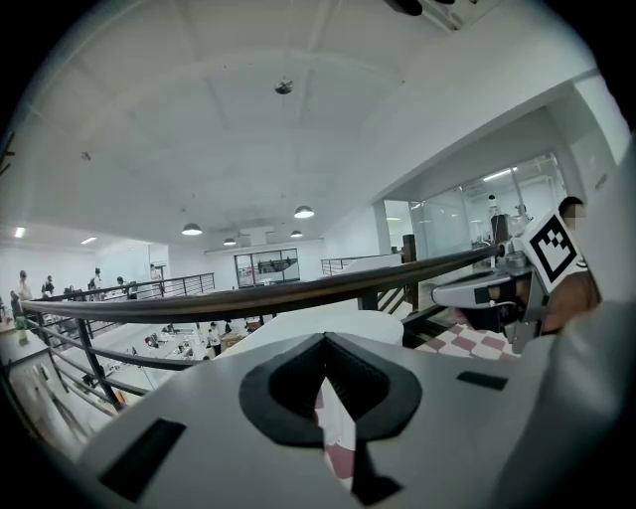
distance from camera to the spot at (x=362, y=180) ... 2955 mm
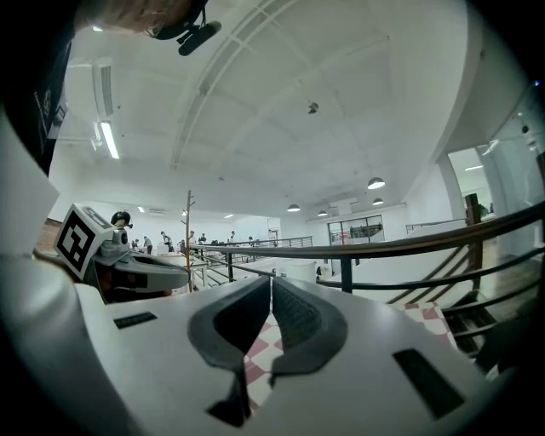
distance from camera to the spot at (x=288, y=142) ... 3217 mm
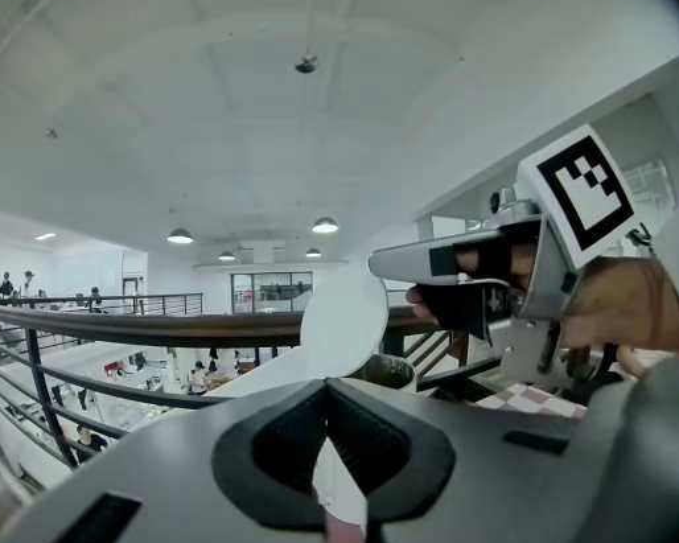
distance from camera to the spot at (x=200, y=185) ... 3451 mm
